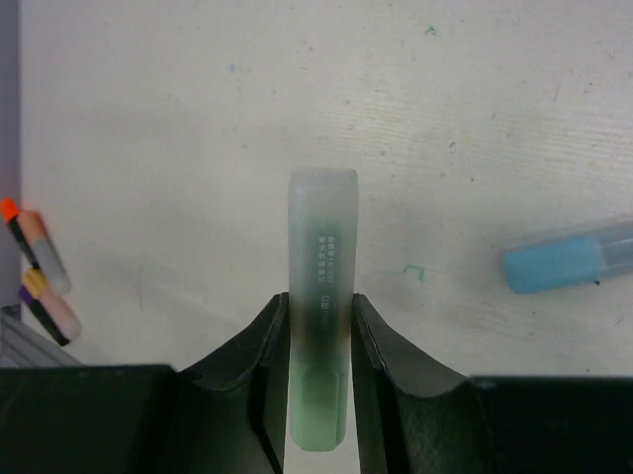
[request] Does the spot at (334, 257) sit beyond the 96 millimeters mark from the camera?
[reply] yep
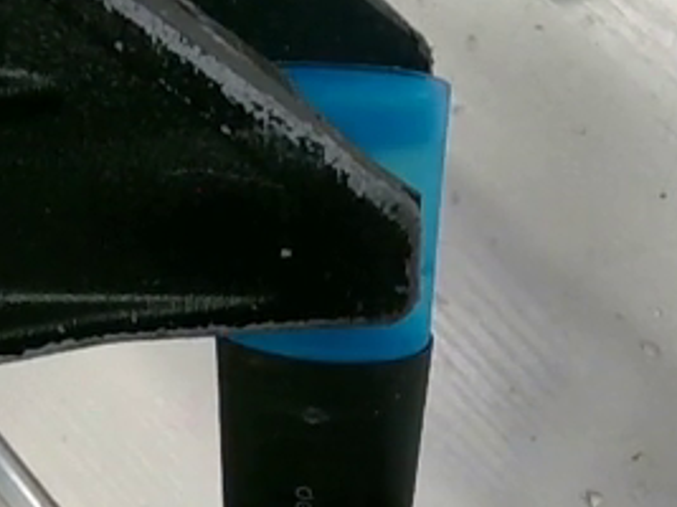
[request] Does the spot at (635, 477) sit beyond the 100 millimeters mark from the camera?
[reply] yep
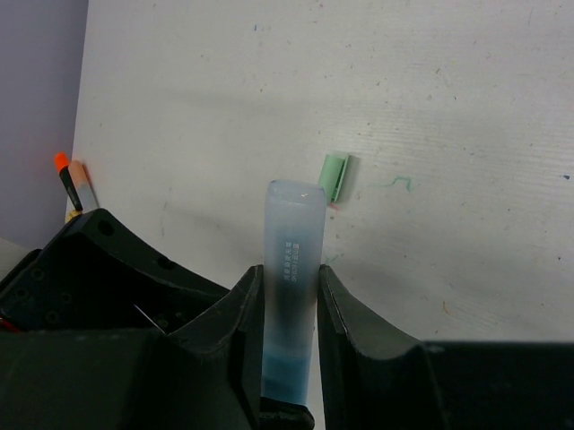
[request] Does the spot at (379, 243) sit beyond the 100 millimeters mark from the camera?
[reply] yep
